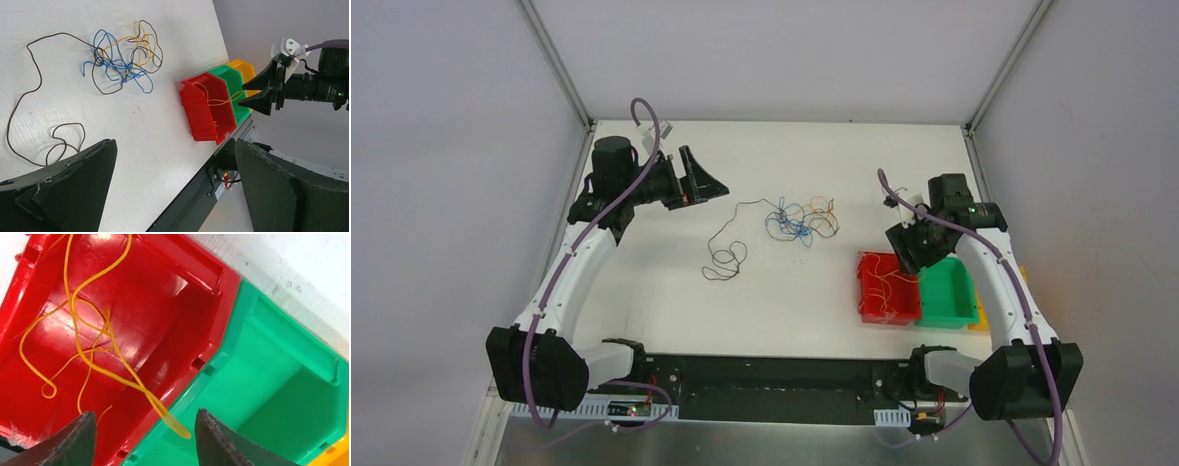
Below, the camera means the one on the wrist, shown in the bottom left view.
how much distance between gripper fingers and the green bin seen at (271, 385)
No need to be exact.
Roughly 179 mm
